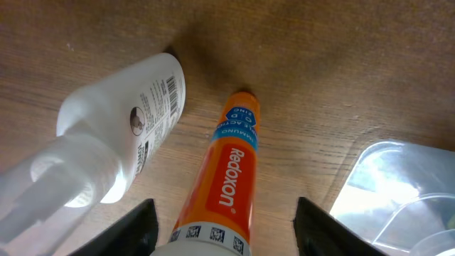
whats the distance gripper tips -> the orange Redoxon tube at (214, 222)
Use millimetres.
I'd put it at 25 millimetres.
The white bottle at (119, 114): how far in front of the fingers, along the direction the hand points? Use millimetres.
20 millimetres more.
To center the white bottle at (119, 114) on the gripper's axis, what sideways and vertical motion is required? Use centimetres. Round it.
The gripper should go 5 centimetres left and 3 centimetres up.
